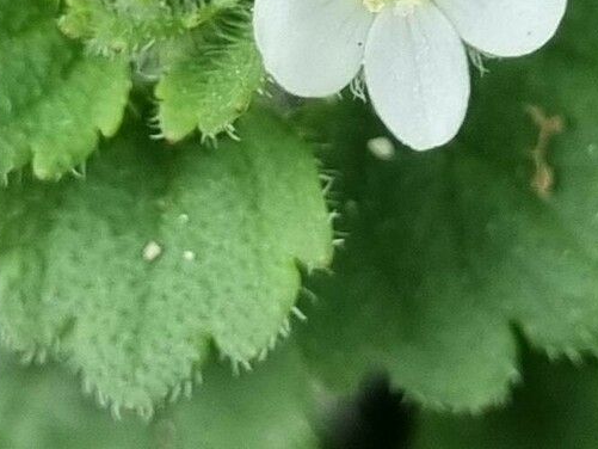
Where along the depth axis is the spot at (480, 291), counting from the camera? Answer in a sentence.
The spot at (480, 291) sits about 7.5 centimetres away.
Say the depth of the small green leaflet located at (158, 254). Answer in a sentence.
I'd estimate 7.0 centimetres.
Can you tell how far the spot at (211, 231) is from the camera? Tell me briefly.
Roughly 7.0 centimetres from the viewpoint.
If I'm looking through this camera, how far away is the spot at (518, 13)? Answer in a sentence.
It's 6.3 centimetres away.
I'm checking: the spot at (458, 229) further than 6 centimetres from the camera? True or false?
true
